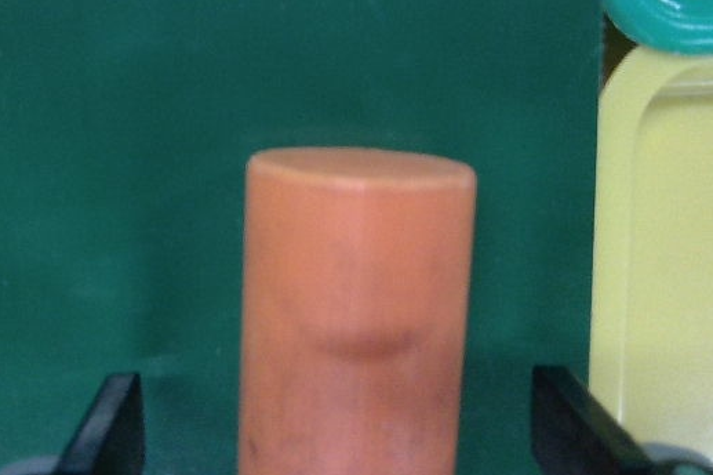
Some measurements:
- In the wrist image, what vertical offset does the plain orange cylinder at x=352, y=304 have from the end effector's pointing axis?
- up 0.031 m
